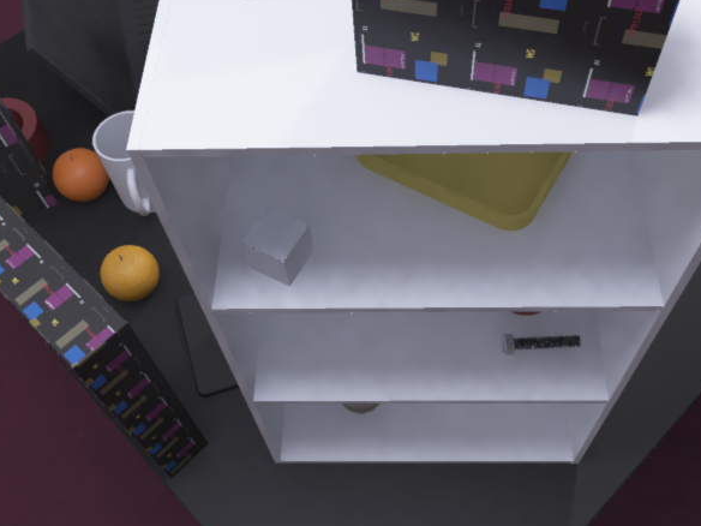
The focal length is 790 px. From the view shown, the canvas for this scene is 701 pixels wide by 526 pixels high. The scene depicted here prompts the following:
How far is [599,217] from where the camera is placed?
0.60 m

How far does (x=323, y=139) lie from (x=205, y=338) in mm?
599

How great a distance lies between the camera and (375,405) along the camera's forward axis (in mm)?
905

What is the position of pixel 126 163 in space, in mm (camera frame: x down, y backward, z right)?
(-124, -1002, -279)

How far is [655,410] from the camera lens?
903 mm

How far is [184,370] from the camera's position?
0.97 metres

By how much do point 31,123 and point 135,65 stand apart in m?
0.19

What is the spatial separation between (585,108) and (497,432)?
54.6 cm

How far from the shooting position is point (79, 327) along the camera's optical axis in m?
0.66

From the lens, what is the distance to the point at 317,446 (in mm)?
900

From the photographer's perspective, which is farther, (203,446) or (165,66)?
(203,446)

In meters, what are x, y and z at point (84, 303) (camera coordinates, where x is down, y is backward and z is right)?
(0.034, -0.668, -0.221)

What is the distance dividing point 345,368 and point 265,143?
0.36 m

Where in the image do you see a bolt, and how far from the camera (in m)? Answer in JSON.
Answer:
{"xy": [538, 342], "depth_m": 0.735}

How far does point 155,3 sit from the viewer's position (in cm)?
129.4

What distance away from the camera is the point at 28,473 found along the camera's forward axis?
1653 mm
